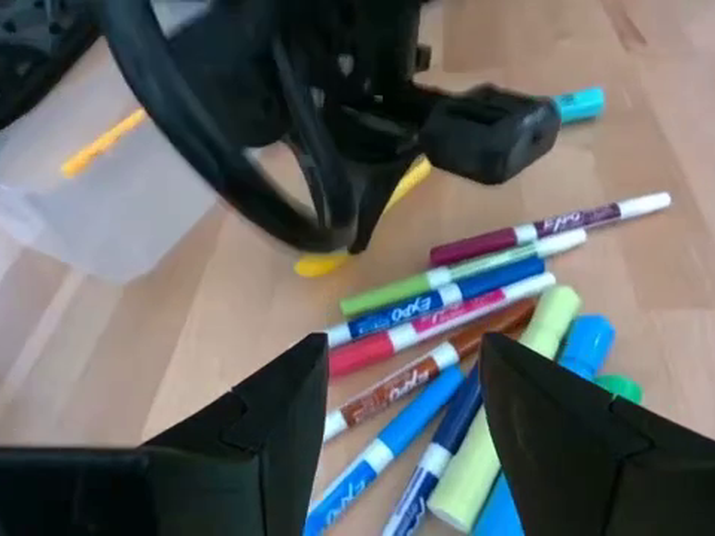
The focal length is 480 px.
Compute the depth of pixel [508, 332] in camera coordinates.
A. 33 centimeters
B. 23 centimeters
B
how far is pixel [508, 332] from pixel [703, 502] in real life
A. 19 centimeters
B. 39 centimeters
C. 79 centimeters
A
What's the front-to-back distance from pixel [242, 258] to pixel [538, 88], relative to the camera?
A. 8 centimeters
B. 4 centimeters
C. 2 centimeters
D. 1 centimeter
A
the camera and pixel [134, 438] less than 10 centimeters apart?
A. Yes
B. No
B
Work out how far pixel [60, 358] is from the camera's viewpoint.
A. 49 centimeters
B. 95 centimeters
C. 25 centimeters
C
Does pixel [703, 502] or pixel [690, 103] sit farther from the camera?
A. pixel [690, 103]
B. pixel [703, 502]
A
